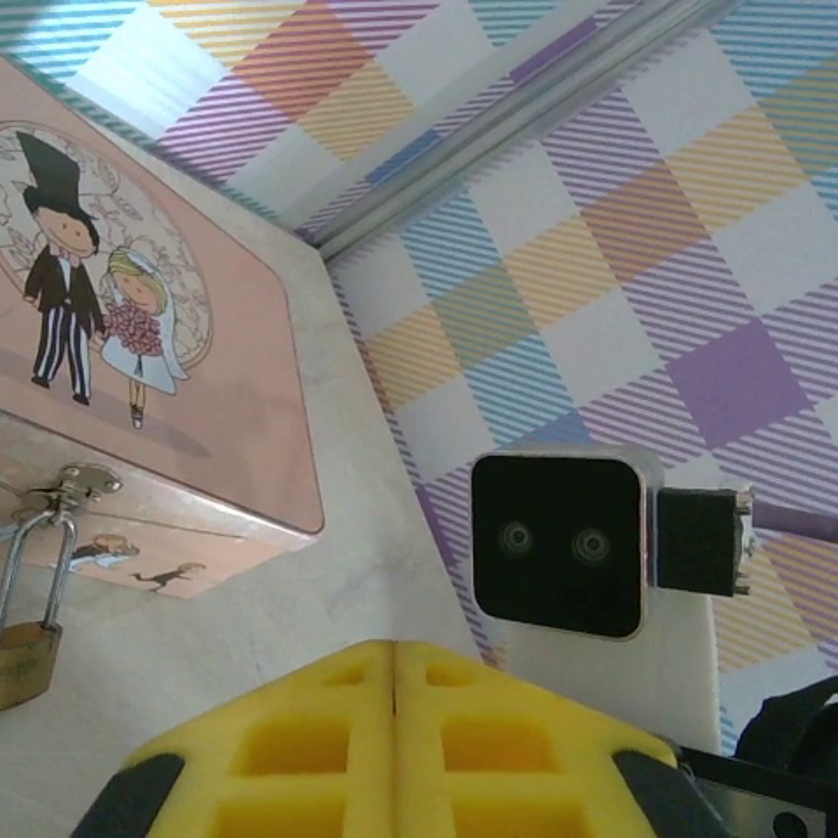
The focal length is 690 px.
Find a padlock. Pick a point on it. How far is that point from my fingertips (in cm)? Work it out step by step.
Where the fingertips would meet: pixel (394, 680), depth: about 9.3 cm
Padlock: pixel (11, 662), depth: about 23.4 cm
Forward = object depth - fingertip depth = 23.4 - 9.3 = 14.1 cm
Right of the fingertips: about -13.1 cm
Down from the fingertips: about 4.8 cm
Total distance = sqrt(forward^2 + right^2 + down^2) = sqrt(14.1^2 + (-13.1)^2 + 4.8^2) = 19.8 cm
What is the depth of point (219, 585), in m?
0.371
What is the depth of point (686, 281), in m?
0.626
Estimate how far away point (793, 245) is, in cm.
58.9
